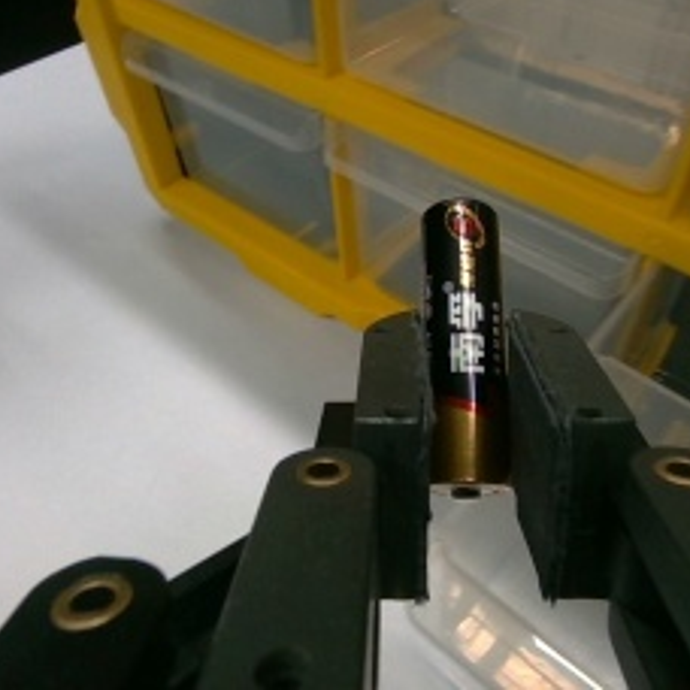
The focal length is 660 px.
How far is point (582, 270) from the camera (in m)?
0.190
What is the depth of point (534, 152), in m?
0.188
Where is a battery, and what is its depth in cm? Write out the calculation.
Position in the image: (461, 316)
Opposite edges: (456, 201), (472, 491)
Span in the image = √((472 - 456)² + (491 - 201)²) = 290 px
Physical span ≈ 4.1 cm
Depth = focal length · physical span / span in the image = 660 · 4.1 / 290 = 9.3 cm
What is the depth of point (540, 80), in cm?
17.3
